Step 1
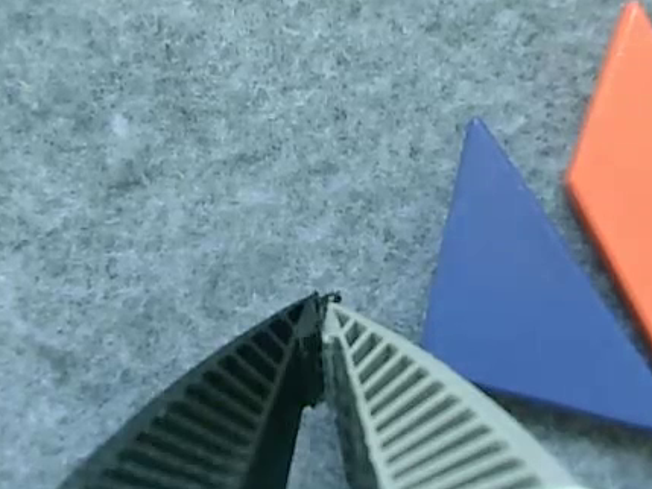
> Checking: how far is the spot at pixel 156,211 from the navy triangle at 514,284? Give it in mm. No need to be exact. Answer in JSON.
{"estimate_mm": 71}
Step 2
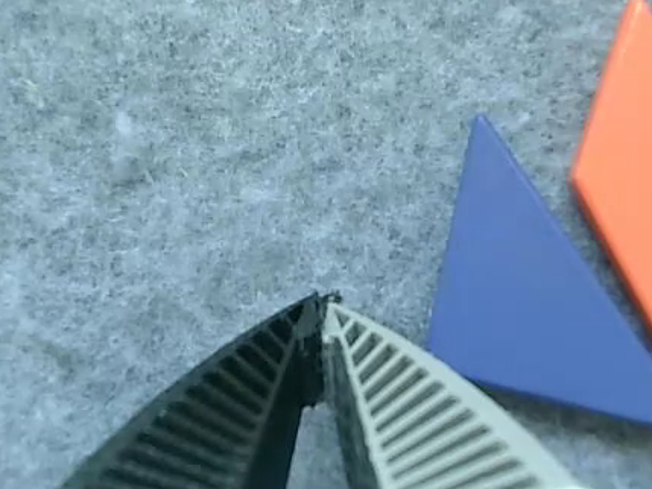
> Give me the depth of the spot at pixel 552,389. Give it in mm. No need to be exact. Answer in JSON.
{"estimate_mm": 116}
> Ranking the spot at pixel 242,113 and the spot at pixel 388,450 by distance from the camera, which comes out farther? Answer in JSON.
{"estimate": "spot at pixel 242,113"}
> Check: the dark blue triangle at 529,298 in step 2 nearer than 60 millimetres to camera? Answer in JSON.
{"estimate": false}
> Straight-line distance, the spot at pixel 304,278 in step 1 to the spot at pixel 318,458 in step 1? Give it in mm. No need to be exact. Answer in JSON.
{"estimate_mm": 34}
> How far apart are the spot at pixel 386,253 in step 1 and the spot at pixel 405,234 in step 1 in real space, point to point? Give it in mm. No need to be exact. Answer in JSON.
{"estimate_mm": 5}
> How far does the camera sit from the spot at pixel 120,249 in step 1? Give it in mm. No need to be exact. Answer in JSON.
{"estimate_mm": 139}
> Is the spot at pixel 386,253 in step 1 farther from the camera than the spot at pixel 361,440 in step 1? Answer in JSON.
{"estimate": true}
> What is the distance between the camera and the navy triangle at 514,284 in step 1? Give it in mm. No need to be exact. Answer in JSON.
{"estimate_mm": 117}
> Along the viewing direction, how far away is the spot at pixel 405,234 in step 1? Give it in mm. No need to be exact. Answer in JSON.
{"estimate_mm": 130}
